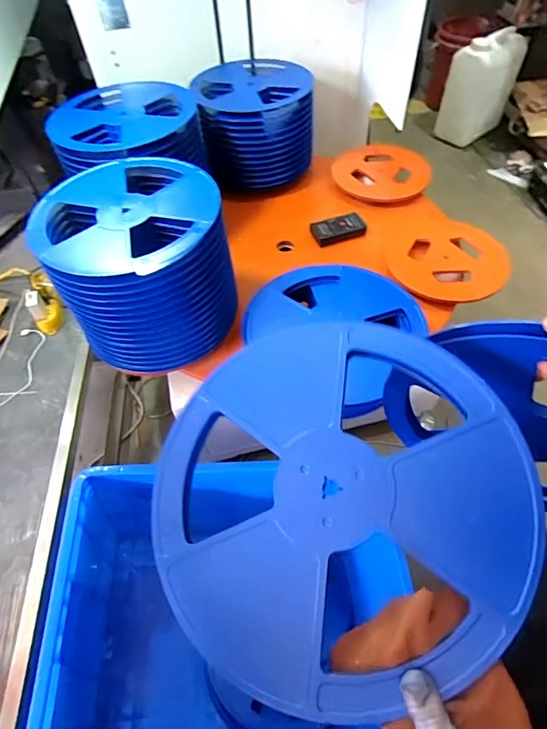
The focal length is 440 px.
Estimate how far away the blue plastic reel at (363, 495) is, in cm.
38.4
